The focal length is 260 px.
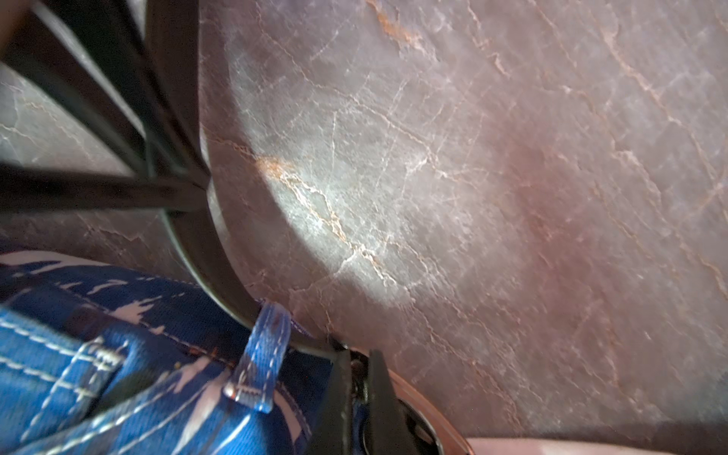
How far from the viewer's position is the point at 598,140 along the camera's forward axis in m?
0.15

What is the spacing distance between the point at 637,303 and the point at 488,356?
9.6 cm

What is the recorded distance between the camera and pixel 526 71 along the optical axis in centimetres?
14.8

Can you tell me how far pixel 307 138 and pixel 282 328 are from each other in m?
0.09

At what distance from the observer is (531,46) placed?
5.86 inches

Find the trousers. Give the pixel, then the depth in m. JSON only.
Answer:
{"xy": [118, 354], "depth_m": 0.081}

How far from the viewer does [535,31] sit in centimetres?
14.9

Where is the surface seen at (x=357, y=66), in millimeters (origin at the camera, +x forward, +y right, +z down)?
(140, -1, -81)

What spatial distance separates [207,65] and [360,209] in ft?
0.35

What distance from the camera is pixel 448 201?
14.2 cm

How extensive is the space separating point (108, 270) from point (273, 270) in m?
0.07

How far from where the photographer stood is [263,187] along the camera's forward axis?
0.441 feet

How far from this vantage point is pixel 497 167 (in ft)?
0.48

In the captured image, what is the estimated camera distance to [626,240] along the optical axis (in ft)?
0.49

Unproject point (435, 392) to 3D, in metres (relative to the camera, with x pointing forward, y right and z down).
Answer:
(0.140, 0.041, 0.086)
